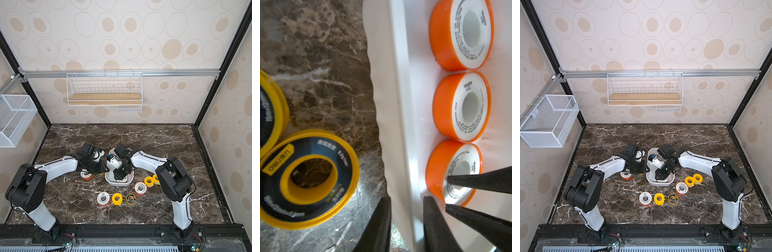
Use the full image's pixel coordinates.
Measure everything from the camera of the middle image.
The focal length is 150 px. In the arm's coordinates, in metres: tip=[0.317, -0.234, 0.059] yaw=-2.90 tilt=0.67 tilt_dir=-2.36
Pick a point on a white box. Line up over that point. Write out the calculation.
White box: pixel (397, 79)
Spot straight below the gripper: (376, 172)
Offset right in the image ≈ -0.016 m (as if seen from straight overhead; perspective puts the point's pixel right of the landing spot)
Offset up in the image ≈ 0.070 m
Image right, in the arm's axes = (cos(yaw), sin(yaw)) = (cos(-2.90), sin(-2.90)) = (-0.971, -0.239)
Image up, in the arm's axes = (-sin(yaw), cos(yaw)) = (0.239, -0.971)
Move = offset right * image right + offset up * image up = -0.016 * (-0.971, -0.239) + 0.070 * (0.239, -0.971) = (0.032, -0.064) m
New position = tip + move = (0.317, -0.234) + (0.032, -0.064) = (0.349, -0.298) m
Length of the move = sqrt(0.032^2 + (-0.064)^2) = 0.072 m
Lined up to begin with (within 0.02 m)? 0.072 >= 0.02, so no
